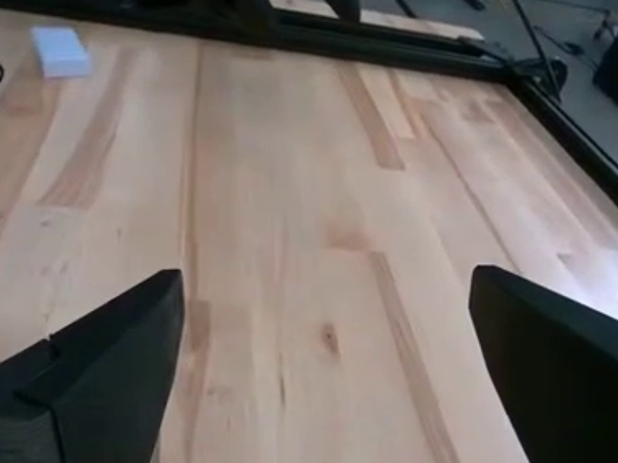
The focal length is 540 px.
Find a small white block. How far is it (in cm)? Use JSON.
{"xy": [58, 47], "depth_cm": 43.3}
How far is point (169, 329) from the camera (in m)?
0.10
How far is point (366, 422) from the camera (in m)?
0.24
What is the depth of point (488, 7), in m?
3.64
